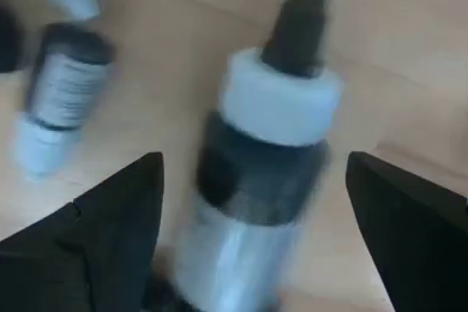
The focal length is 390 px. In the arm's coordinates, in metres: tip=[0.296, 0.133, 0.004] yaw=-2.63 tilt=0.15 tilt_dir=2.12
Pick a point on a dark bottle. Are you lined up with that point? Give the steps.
Dark bottle: at (256, 163)
Going straight down, the gripper lands at: (255, 166)
Gap right in the image: about -0.001 m
Gap up in the image: about 0.010 m
Image right, in the arm's axes = (cos(yaw), sin(yaw)) = (cos(-2.63), sin(-2.63)) = (-0.872, -0.490)
Image up, in the arm's axes = (-sin(yaw), cos(yaw)) = (0.490, -0.872)
Move = gap right * image right + gap up * image up = -0.001 * (-0.872, -0.490) + 0.010 * (0.490, -0.872) = (0.006, -0.008) m
Goal = tip + move = (0.296, 0.133) + (0.006, -0.008) = (0.302, 0.125) m
Distance to move = sqrt(0.006^2 + (-0.008)^2) = 0.010 m
Lined up (within 0.02 m)? 0.010 < 0.02, so yes
